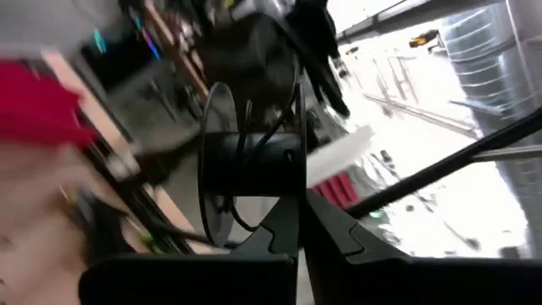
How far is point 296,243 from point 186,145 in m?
0.64

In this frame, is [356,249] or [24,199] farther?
[24,199]

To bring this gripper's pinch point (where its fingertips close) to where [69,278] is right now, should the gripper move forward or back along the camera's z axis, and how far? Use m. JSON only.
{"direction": "forward", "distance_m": 0.377}

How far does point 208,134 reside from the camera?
11.8cm

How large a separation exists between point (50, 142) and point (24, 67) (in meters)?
0.20

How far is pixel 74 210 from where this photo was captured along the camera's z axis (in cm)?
54.2

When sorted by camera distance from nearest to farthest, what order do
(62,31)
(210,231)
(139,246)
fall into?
(210,231) → (139,246) → (62,31)

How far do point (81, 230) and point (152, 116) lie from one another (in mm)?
2479

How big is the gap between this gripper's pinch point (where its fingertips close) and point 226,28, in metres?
0.15

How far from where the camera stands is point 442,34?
2.40 meters

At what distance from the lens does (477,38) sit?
2.17 m

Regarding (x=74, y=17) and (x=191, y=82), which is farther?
(x=74, y=17)

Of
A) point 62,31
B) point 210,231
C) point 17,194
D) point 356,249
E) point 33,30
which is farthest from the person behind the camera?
point 62,31

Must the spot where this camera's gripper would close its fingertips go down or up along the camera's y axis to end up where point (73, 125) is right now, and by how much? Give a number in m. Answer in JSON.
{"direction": "up", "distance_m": 0.076}

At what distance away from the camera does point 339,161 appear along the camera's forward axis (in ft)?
18.18

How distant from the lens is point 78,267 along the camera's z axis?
51.1 centimetres

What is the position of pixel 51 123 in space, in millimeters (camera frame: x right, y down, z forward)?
(-413, -59, 506)

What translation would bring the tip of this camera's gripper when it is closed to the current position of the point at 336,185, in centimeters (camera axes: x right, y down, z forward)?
(136.2, 63.4, 578.2)

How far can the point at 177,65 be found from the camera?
198.0 centimetres

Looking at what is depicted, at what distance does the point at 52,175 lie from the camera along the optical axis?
559 mm

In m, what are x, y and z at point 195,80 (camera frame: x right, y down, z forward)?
(-0.566, -0.545, 2.001)

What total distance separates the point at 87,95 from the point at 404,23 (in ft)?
7.89

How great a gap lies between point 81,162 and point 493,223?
447.8cm

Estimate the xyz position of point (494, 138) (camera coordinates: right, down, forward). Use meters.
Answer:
(0.531, -0.039, 0.650)

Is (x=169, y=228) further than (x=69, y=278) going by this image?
Yes

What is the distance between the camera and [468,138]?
333.7 centimetres

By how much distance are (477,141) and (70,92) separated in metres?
0.95
